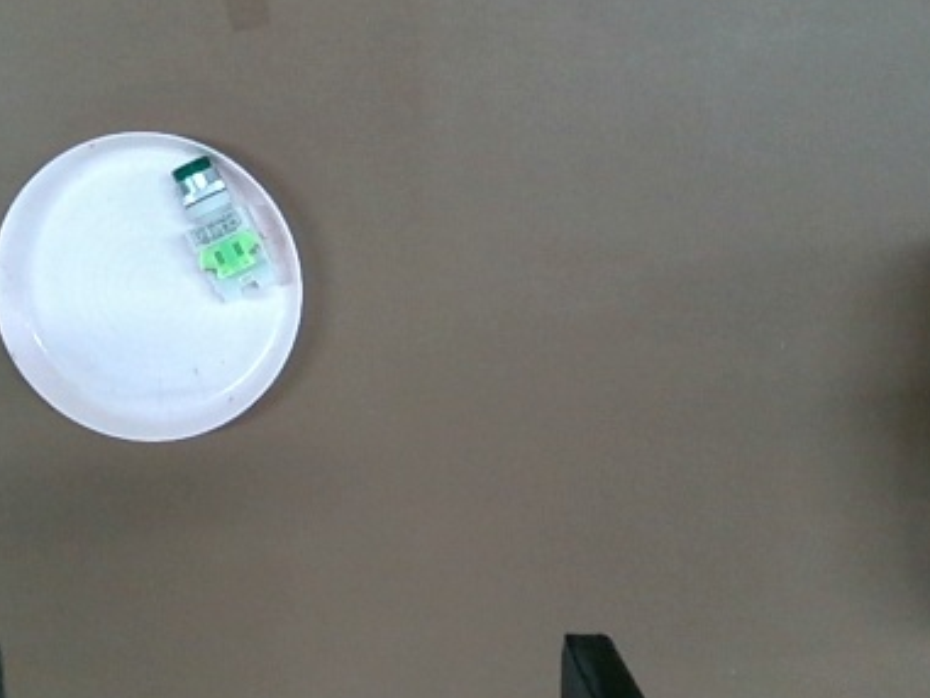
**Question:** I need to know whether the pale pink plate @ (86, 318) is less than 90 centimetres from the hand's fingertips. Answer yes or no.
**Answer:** Yes.

